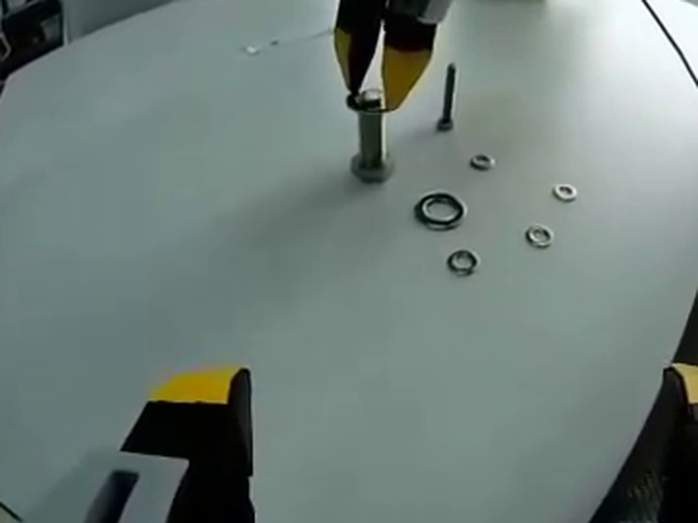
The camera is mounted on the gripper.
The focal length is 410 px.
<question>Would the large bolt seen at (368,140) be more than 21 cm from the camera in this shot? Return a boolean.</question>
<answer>true</answer>
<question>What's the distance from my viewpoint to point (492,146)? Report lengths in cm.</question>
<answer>~32.6 cm</answer>
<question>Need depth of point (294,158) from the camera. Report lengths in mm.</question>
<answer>~330 mm</answer>
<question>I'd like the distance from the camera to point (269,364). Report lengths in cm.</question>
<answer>~21.1 cm</answer>
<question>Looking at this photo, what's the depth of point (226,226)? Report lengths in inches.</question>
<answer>~11.1 in</answer>
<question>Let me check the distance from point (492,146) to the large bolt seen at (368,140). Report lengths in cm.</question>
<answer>~11.8 cm</answer>
